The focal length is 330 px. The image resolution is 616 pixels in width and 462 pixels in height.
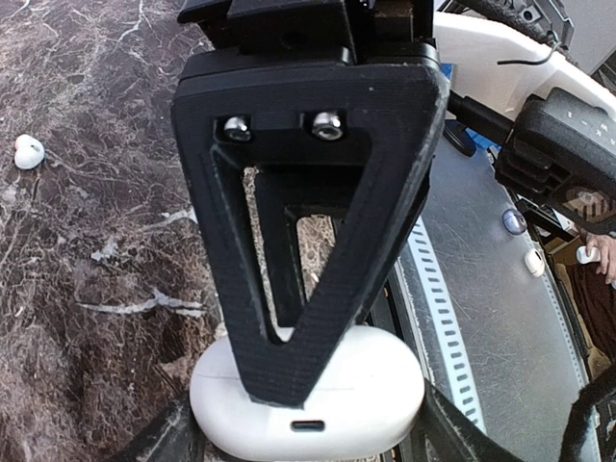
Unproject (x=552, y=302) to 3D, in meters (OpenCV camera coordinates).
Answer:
(0.442, 0.122, 0.452)

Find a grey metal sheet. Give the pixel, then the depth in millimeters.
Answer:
(500,337), 313 millimeters

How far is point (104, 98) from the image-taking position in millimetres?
228

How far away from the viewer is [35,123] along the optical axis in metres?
0.183

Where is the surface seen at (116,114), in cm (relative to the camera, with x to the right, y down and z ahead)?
(-14.8, -9.6, 22.7)

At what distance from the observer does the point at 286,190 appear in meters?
0.116

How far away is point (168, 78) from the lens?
27.9 centimetres

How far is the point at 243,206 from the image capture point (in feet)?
0.254

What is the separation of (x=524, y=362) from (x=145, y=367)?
0.395 m

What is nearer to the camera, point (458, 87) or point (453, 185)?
point (458, 87)

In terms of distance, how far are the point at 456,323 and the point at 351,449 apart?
0.836ft

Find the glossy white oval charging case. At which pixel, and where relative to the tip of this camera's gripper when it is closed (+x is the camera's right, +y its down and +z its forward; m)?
[308,404], offset (0.000, -0.011, -0.018)

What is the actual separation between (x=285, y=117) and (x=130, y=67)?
11.36 inches

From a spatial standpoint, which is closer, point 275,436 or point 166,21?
point 275,436

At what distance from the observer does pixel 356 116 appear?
6.0 centimetres

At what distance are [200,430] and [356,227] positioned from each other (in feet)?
0.266

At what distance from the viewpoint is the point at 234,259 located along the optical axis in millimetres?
72

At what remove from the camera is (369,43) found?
0.067m

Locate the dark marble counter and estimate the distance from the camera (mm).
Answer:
[87, 289], 154 mm
